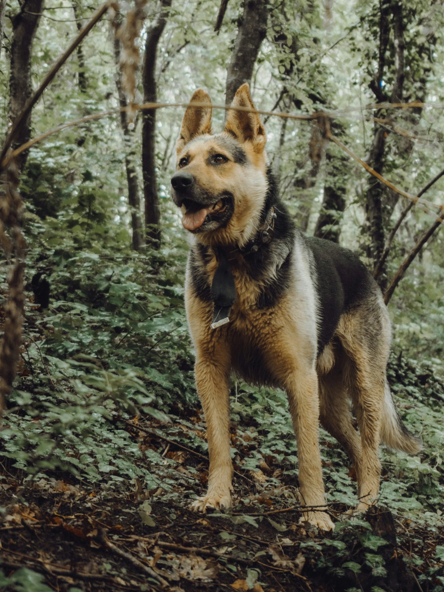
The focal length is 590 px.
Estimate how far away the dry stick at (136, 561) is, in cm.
254.5
